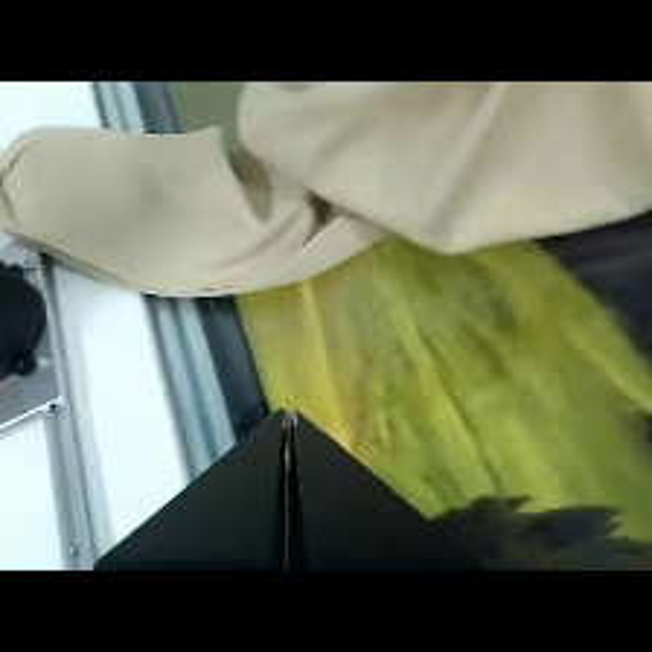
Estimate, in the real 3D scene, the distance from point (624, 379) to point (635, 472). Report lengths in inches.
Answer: Approximately 2.2in.
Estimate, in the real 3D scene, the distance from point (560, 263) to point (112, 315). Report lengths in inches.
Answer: Approximately 14.1in.
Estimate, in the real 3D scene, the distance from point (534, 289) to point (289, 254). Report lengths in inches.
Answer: Approximately 7.3in.
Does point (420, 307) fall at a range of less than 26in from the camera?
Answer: yep
